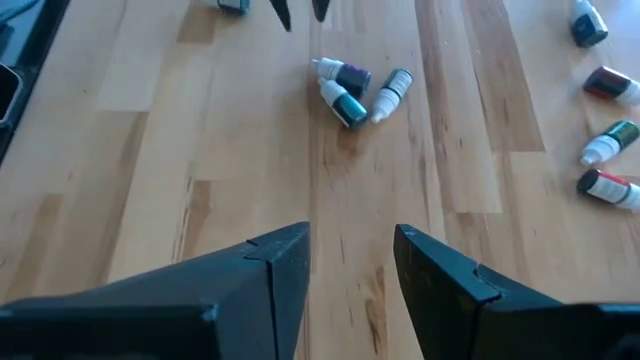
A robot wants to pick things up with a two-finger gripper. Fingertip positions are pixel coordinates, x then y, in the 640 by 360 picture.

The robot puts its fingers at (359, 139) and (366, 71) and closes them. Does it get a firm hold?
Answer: Yes

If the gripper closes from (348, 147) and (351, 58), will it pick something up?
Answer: Yes

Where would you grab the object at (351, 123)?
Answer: [[310, 100], [418, 92]]

